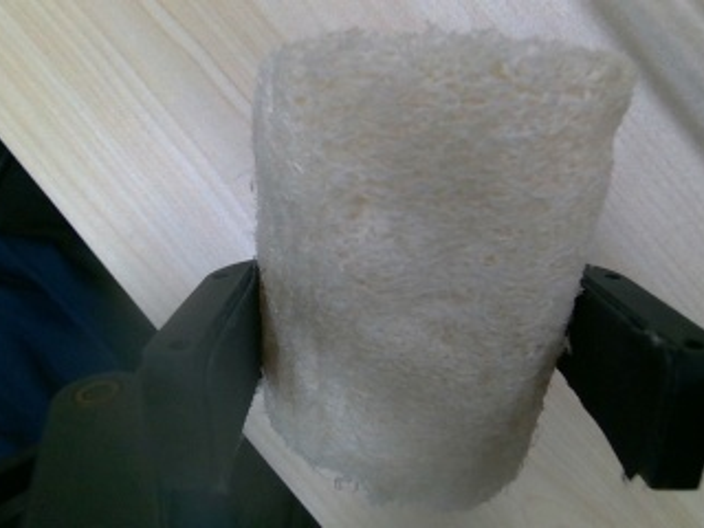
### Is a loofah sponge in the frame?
Yes.

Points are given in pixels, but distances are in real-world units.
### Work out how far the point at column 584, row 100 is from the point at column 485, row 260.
25mm

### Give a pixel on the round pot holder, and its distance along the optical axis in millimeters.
This photo doesn't show any round pot holder.

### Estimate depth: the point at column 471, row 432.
Its depth is about 81mm.

